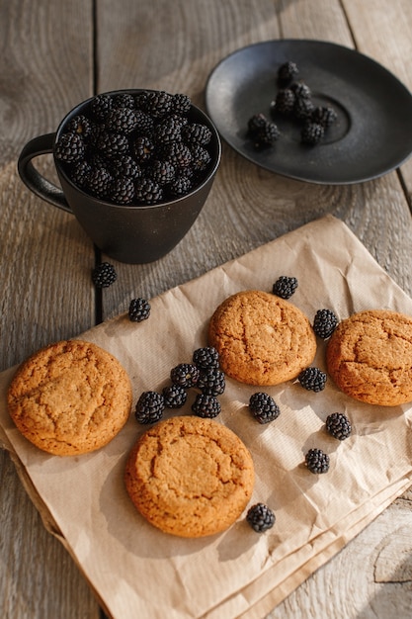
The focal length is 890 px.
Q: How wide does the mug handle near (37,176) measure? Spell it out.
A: One inch.
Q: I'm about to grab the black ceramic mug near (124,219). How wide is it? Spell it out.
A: Four inches.
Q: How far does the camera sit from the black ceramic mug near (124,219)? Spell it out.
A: Nineteen inches.
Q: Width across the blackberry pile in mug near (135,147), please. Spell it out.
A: Three inches.
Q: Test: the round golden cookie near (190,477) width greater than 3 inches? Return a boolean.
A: False
